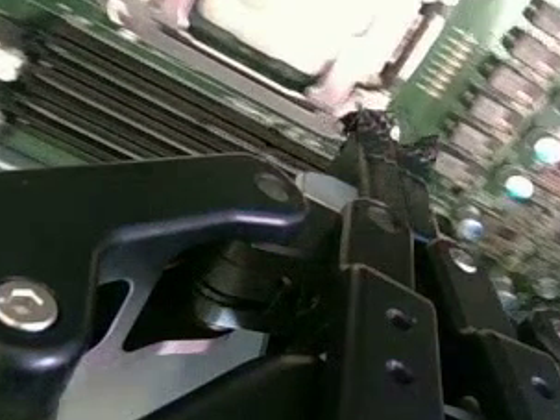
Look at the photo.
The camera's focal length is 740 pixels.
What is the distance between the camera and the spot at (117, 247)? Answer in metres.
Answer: 0.089 meters
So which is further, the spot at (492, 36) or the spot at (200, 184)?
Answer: the spot at (492, 36)
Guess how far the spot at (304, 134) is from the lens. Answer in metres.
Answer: 0.226 meters
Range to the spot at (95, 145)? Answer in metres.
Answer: 0.230 meters
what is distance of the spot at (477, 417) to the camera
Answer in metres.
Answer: 0.091 meters
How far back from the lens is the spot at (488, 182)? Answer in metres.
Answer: 0.233 meters
